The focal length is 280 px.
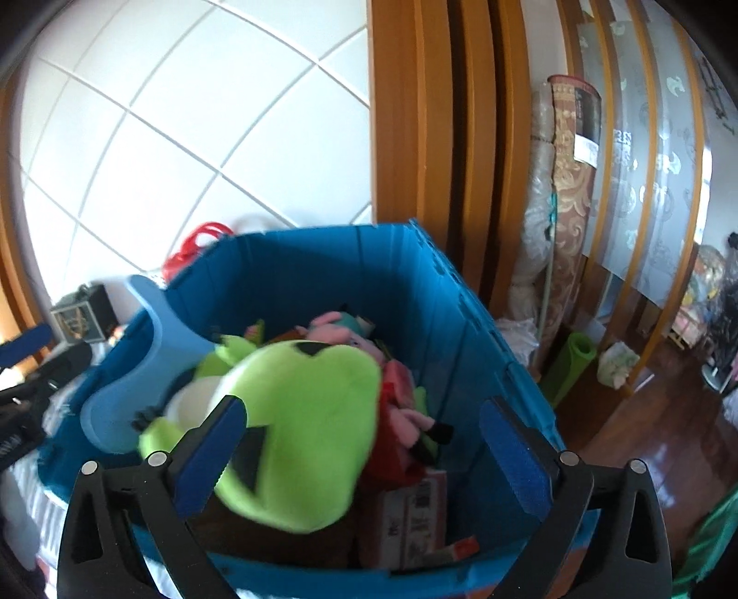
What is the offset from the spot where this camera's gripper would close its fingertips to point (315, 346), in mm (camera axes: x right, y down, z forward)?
(-33, -15, 54)

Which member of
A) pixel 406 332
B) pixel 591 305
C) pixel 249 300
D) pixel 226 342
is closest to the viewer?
pixel 226 342

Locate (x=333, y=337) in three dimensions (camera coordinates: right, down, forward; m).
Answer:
(-0.045, 0.034, 0.423)

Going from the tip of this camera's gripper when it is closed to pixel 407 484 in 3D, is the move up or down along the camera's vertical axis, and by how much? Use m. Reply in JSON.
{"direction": "down", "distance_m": 0.103}

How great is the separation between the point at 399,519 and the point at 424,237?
0.405 metres

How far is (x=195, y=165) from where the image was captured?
0.634 m

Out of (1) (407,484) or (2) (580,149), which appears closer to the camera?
(1) (407,484)

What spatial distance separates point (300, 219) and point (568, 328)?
114.6 centimetres

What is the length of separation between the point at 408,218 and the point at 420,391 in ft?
1.715

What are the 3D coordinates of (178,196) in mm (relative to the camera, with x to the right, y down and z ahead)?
(-552, -352, 664)

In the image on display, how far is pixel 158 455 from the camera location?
6.3 centimetres

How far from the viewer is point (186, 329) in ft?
0.903

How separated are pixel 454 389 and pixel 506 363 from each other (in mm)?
101

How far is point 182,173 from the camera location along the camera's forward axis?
2.074ft

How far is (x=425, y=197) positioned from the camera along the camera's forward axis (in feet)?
2.272

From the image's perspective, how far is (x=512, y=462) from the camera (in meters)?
0.076

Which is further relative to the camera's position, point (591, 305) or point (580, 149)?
point (591, 305)

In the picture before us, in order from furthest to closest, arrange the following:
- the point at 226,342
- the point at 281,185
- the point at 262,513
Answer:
the point at 281,185 → the point at 226,342 → the point at 262,513

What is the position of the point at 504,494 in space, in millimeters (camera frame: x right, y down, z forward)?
(107, 137, 165)

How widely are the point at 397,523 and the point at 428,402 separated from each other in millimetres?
180

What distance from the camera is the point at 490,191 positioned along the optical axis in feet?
2.344

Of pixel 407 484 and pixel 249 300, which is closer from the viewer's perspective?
pixel 407 484

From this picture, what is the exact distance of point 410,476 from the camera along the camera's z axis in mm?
206

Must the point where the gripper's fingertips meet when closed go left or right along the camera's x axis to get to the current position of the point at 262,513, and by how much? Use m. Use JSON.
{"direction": "left", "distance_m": 0.051}

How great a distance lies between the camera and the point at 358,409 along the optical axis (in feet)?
0.526

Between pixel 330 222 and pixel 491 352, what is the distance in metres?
0.711

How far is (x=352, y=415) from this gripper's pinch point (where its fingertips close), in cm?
3.4
